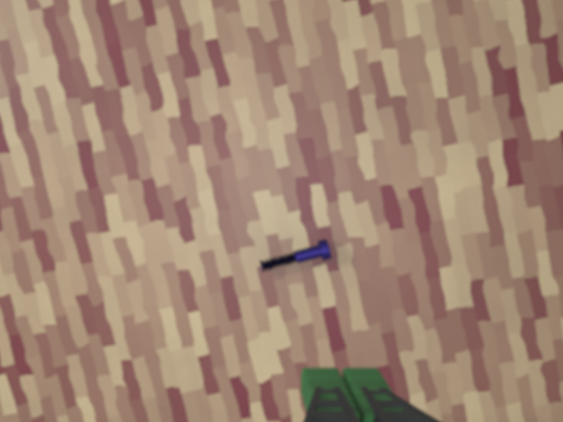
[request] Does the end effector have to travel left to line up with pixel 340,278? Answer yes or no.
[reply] No
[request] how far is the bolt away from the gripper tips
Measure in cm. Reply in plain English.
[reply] It's 15.4 cm.
